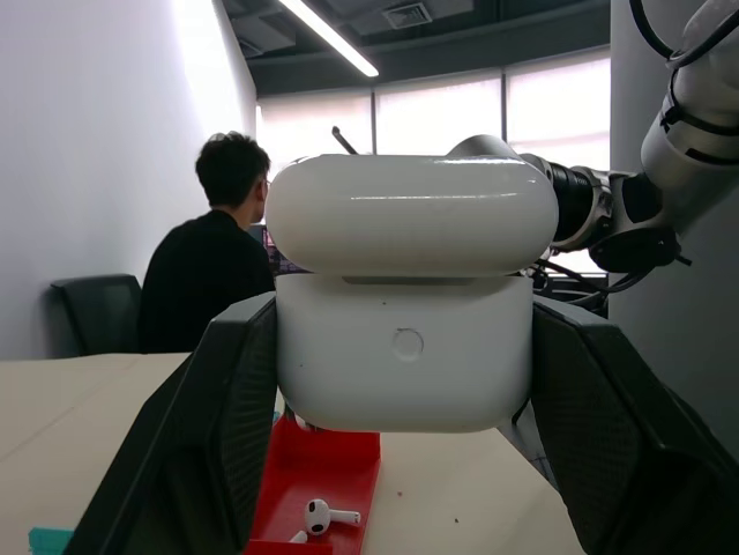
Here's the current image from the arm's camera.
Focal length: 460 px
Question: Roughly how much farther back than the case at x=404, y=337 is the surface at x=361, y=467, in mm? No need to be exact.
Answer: 283mm

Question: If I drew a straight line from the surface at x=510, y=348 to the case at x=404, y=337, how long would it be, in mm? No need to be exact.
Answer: 20mm

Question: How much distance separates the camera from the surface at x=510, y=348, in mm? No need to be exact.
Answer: 86mm

